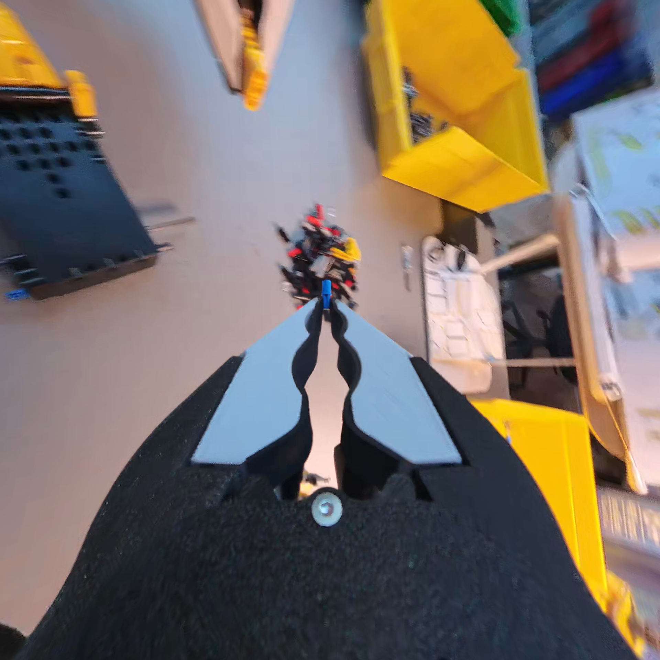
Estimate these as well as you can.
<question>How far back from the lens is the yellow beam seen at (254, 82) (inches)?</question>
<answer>About 5.9 in.</answer>
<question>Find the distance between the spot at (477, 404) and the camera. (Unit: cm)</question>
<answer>About 25.9 cm.</answer>
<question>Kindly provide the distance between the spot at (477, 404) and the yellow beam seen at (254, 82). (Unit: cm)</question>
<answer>About 29.2 cm.</answer>
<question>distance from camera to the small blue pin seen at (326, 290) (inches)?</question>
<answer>About 5.7 in.</answer>
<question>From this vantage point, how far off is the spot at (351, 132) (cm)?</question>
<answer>About 33.4 cm.</answer>
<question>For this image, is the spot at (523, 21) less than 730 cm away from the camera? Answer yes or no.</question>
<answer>Yes.</answer>
